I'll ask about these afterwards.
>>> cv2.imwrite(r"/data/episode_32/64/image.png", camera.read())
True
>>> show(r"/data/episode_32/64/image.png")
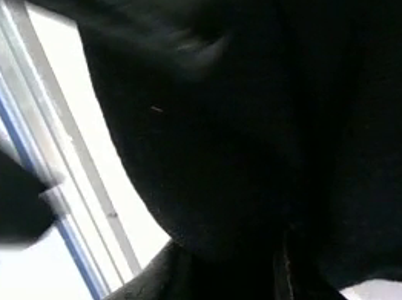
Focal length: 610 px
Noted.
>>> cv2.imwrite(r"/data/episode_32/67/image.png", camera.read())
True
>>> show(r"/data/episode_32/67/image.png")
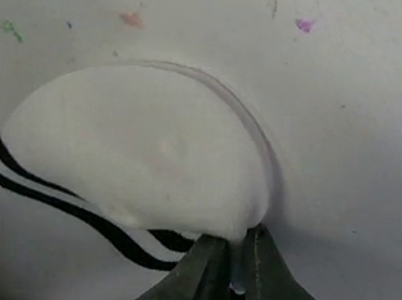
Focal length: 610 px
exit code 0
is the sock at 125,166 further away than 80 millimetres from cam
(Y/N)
Y
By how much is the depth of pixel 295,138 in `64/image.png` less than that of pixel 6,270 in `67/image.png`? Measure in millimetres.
86 millimetres
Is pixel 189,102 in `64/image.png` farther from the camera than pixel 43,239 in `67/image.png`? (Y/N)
N
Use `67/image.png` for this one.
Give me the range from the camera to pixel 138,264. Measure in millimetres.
177 millimetres
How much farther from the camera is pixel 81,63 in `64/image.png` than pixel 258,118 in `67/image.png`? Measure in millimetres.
90 millimetres
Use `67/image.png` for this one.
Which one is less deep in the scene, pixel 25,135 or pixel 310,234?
pixel 310,234
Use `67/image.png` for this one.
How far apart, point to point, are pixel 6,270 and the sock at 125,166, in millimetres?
84 millimetres
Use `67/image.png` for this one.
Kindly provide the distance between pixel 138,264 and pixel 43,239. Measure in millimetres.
36 millimetres
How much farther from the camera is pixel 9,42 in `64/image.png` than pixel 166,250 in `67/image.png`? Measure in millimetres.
98 millimetres
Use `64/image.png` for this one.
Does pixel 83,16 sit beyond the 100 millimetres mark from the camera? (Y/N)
N
